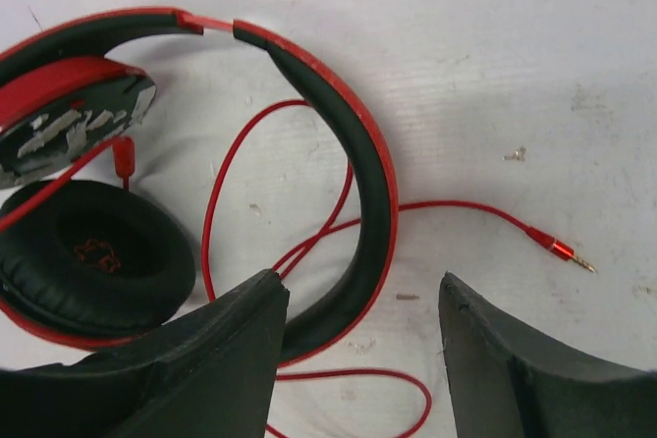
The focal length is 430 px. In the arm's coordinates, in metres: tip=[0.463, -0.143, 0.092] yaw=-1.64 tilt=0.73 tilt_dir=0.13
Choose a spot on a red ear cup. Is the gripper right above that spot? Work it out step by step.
Red ear cup: at (73, 103)
Spot straight below the gripper: (377, 254)
Offset right in the image ≈ -0.120 m
Offset up in the image ≈ 0.064 m
Image right, in the arm's axes = (cos(yaw), sin(yaw)) = (cos(-1.64), sin(-1.64)) = (-0.069, -0.998)
Image up, in the arm's axes = (-sin(yaw), cos(yaw)) = (0.998, -0.069)
Move = offset right · image right + offset up · image up = -0.120 · (-0.069, -0.998) + 0.064 · (0.998, -0.069) = (0.072, 0.115) m
Goal = tip + move = (0.463, -0.143) + (0.072, 0.115) = (0.535, -0.028) m
Length of the move = √(0.072² + 0.115²) = 0.136 m
Lined up (within 0.02 m)? 0.136 ≥ 0.02, so no
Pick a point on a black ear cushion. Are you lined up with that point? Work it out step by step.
Black ear cushion: at (92, 267)
Spot straight below the gripper: (377, 254)
Offset right in the image ≈ -0.126 m
Offset up in the image ≈ -0.006 m
Image right, in the arm's axes = (cos(yaw), sin(yaw)) = (cos(-1.64), sin(-1.64)) = (-0.069, -0.998)
Image up, in the arm's axes = (-sin(yaw), cos(yaw)) = (0.998, -0.069)
Move = offset right · image right + offset up · image up = -0.126 · (-0.069, -0.998) + (-0.006) · (0.998, -0.069) = (0.003, 0.126) m
Goal = tip + move = (0.463, -0.143) + (0.003, 0.126) = (0.466, -0.017) m
Length of the move = √(0.003² + 0.126²) = 0.126 m
Lined up (within 0.02 m)? 0.126 ≥ 0.02, so no
